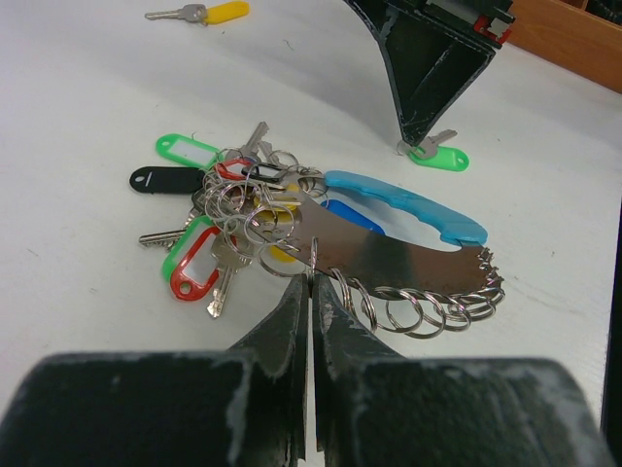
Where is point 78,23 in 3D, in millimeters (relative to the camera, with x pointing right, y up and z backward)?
(-197, 172, -310)

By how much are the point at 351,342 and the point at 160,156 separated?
221 millimetres

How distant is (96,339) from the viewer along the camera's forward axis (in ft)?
0.63

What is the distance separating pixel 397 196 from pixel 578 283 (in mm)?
141

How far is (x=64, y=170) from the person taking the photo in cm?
23.9

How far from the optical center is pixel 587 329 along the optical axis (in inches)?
9.33

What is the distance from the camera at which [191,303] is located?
0.686 ft

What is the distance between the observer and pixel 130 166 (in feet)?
0.81

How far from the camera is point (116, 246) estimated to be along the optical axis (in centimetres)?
21.9

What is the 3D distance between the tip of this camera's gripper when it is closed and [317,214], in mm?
51

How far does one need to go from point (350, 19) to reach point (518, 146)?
0.656ft

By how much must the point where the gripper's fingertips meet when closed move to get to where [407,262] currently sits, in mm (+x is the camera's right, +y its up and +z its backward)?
(44, 6, -26)

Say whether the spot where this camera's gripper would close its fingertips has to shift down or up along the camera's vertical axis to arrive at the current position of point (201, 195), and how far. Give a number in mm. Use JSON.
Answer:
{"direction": "up", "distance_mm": 43}

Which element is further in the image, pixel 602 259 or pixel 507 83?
pixel 507 83

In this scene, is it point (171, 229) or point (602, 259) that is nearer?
point (171, 229)

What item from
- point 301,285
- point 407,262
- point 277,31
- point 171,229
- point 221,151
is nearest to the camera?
point 301,285

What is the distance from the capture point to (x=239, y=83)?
0.991ft

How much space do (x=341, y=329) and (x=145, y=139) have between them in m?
0.23

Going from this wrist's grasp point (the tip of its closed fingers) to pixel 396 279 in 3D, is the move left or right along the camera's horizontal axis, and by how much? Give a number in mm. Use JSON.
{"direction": "right", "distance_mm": 38}

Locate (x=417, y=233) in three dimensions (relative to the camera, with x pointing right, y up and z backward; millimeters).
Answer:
(67, -1, -255)

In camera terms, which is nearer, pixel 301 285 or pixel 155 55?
pixel 301 285

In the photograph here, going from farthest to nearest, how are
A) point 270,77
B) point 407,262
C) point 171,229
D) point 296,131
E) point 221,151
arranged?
point 270,77 > point 296,131 > point 221,151 > point 171,229 > point 407,262

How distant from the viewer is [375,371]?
0.03m

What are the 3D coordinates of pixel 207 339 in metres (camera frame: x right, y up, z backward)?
(-0.058, -0.056, -0.201)

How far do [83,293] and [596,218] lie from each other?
0.35 m

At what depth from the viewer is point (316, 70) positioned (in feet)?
1.06

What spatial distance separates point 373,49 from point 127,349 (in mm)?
317
